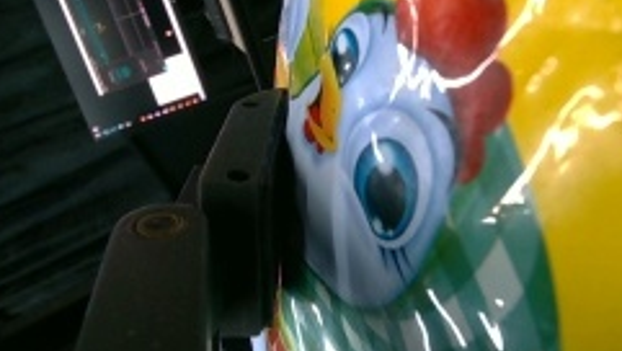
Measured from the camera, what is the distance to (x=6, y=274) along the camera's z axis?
2465mm

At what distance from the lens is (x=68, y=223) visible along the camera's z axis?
243.3 centimetres

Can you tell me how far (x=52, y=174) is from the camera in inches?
92.98

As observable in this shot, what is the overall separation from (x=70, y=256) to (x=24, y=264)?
188mm

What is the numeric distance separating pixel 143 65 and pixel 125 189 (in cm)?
78.2

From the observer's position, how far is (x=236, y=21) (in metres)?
1.288

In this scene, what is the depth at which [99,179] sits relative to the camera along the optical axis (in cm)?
238.9

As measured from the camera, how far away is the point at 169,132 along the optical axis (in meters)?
1.906

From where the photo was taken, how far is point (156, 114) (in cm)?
184.4

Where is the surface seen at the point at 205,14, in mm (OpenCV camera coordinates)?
(-343, -528, 1822)

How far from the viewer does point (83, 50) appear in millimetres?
1769

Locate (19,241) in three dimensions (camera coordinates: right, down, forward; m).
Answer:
(-1.212, 0.271, 2.431)

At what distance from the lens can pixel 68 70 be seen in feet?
5.862

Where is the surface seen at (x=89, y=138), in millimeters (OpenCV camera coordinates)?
(-899, -155, 2329)
